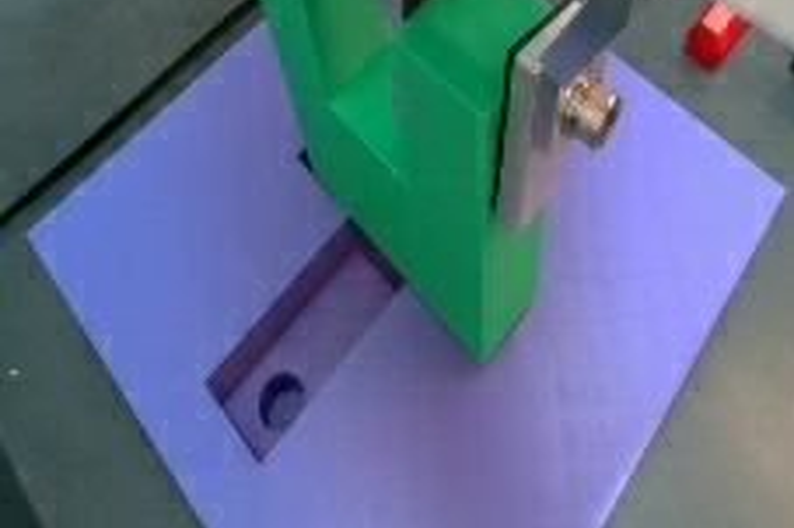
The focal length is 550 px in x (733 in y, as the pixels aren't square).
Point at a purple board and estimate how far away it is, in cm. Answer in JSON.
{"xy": [424, 519], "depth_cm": 18.5}
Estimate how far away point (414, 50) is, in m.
0.130
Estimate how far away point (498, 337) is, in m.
0.202
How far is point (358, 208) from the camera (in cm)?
21.7
